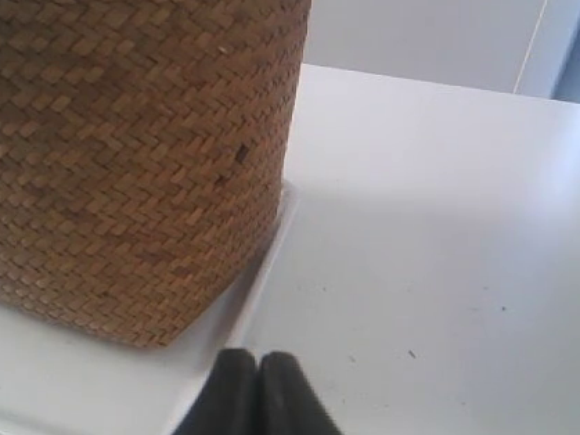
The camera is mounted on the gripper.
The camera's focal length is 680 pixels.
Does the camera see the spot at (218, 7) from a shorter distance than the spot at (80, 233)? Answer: Yep.
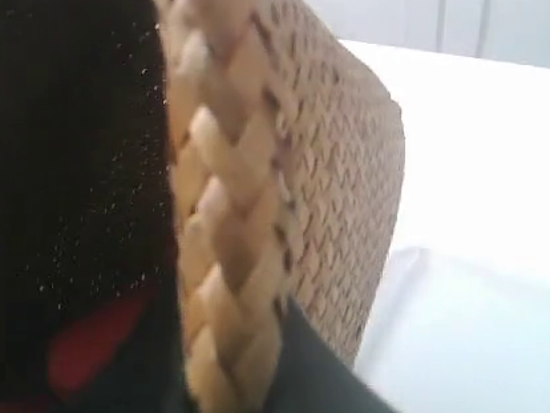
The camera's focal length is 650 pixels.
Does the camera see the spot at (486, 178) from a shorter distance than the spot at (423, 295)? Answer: Nope.
